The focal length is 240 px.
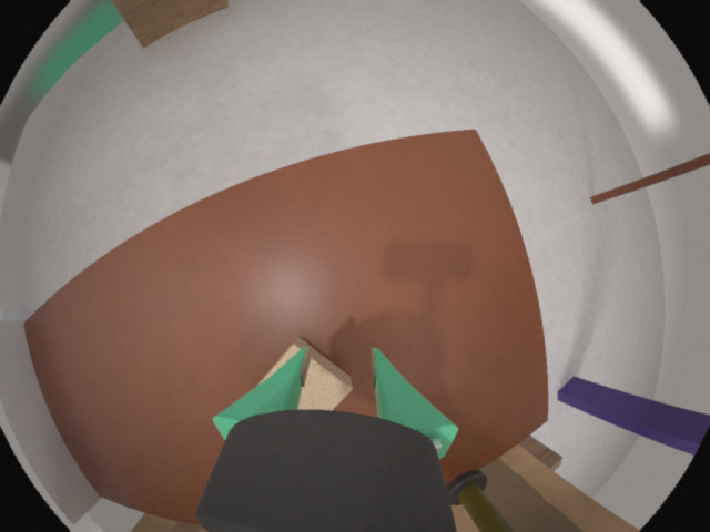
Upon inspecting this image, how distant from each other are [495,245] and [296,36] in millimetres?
1712

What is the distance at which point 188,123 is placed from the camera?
918 mm

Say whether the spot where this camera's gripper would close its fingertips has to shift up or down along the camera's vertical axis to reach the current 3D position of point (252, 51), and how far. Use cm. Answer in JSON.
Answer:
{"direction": "up", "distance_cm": 139.1}

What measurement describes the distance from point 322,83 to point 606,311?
2.480 metres

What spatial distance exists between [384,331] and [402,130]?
104.5cm

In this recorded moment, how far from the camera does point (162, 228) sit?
0.921 feet

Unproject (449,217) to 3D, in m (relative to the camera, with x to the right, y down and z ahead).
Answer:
(0.136, -0.069, 0.324)

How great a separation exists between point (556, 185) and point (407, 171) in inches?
59.19

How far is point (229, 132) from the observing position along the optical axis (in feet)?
3.076

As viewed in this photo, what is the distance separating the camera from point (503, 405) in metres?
0.313

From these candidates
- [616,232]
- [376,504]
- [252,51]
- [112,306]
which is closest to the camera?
[376,504]

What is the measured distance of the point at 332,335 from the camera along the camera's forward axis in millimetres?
296

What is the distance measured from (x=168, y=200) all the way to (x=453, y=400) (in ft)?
4.263

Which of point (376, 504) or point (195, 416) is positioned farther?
point (195, 416)

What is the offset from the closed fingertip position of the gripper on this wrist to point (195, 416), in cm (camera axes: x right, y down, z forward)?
(-23.5, 17.4, 11.5)

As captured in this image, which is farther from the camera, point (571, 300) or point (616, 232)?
point (616, 232)

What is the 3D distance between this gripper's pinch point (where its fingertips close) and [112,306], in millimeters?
418

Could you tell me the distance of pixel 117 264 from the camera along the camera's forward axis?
26.6cm

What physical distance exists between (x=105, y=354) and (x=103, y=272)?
0.492 ft

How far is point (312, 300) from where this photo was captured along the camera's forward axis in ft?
0.974

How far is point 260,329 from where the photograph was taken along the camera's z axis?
28.7 centimetres

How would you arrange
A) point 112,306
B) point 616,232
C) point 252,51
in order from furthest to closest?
point 616,232 → point 252,51 → point 112,306

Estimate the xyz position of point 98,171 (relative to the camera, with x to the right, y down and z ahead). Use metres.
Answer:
(-1.659, -0.613, 0.831)

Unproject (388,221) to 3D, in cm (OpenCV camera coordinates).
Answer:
(4.5, -5.9, 31.4)

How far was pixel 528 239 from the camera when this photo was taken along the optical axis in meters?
1.051

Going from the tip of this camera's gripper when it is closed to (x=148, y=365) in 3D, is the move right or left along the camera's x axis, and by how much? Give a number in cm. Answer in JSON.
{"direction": "left", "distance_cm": 31.9}
